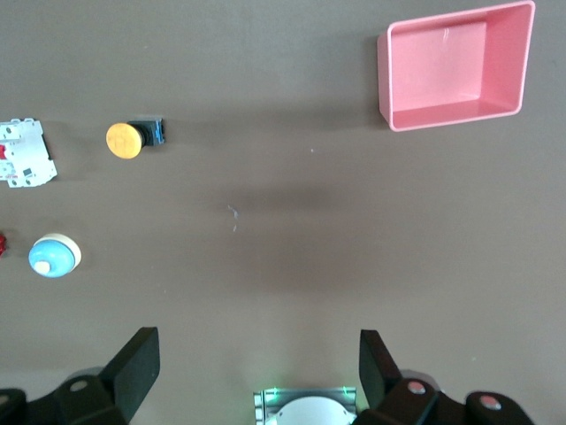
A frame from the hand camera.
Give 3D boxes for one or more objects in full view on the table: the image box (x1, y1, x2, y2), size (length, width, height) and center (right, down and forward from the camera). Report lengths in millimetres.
1. blue and white bottle: [28, 234, 81, 278]; [59, 54, 39]; [-331, 60, 500] mm

